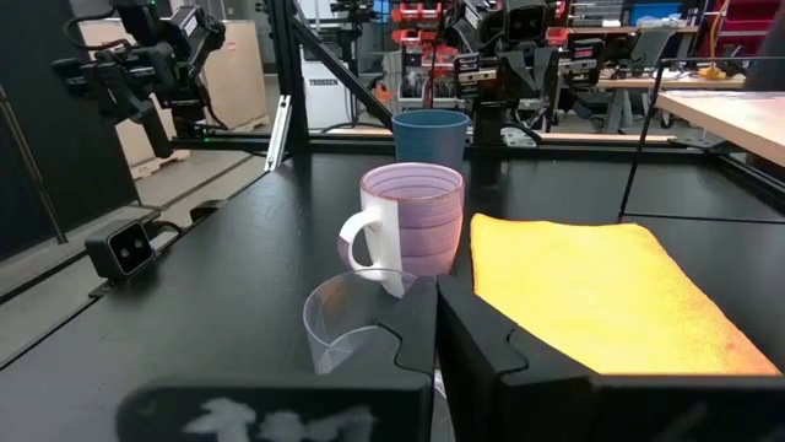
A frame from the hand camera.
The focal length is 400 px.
Is the lilac mug still farther away than 10 cm along the line the tool tip is pointing? True or false?
true
